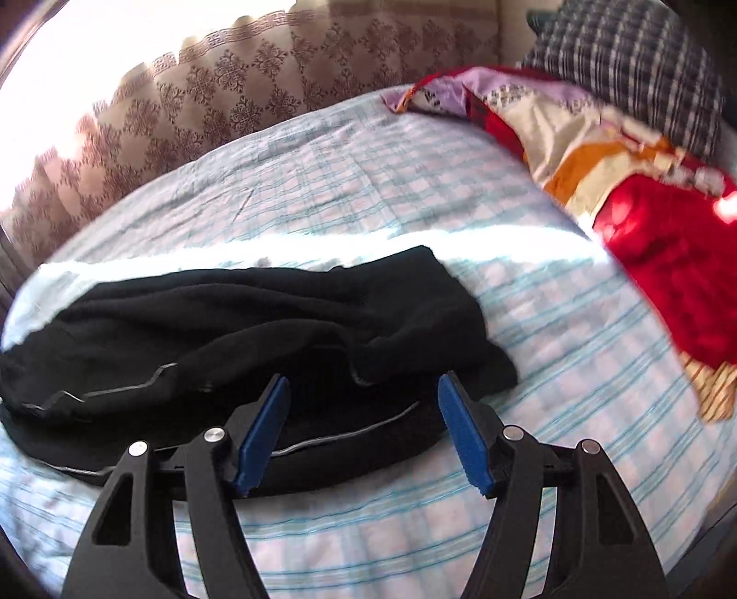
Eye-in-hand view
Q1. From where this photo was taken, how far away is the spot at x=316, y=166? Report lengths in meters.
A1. 0.345

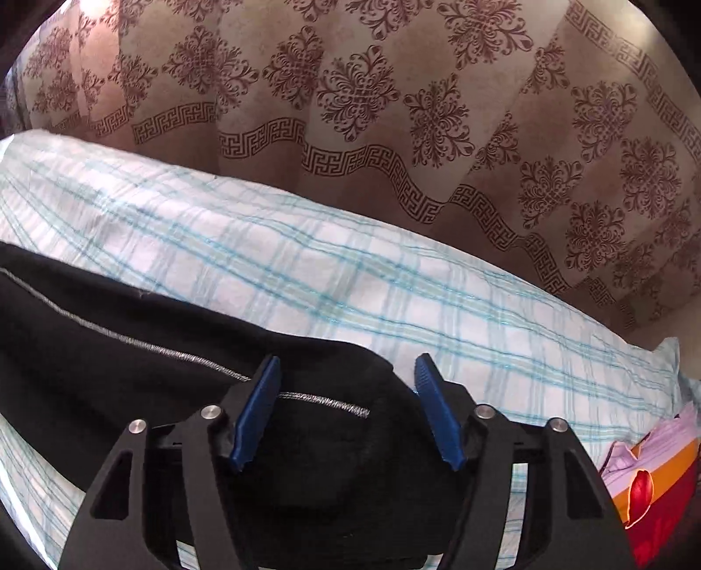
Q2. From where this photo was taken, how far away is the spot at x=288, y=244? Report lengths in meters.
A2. 0.144

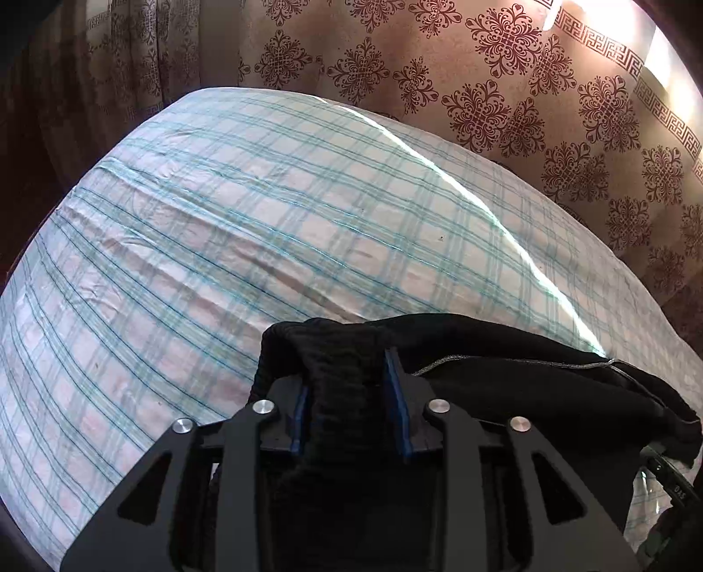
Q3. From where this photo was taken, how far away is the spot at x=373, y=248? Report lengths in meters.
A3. 0.158

